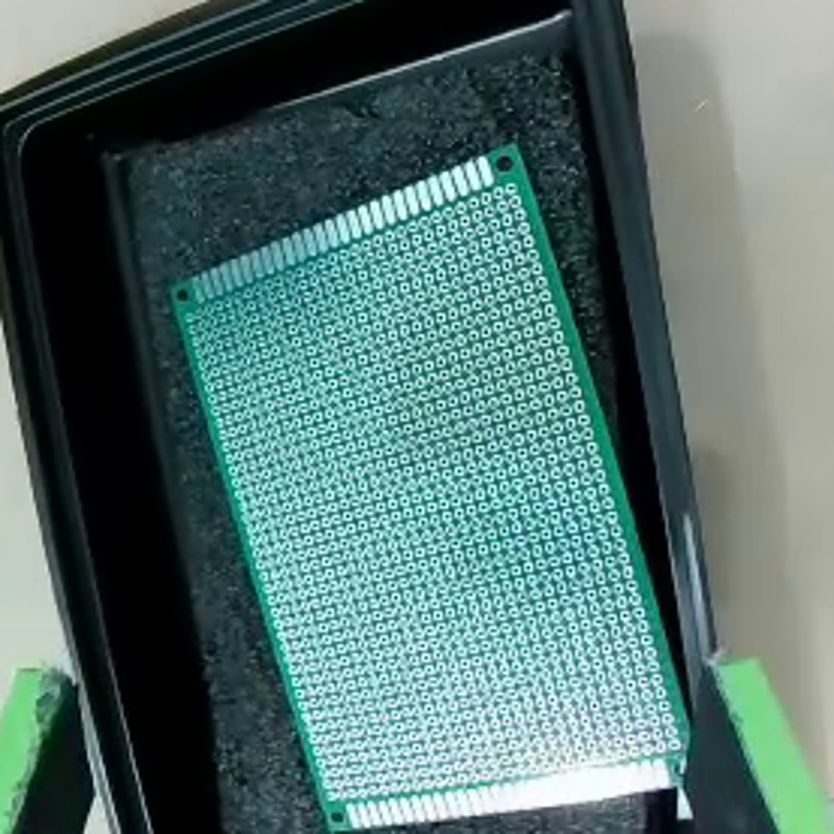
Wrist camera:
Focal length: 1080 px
- the green PCB span (millimetres): 122
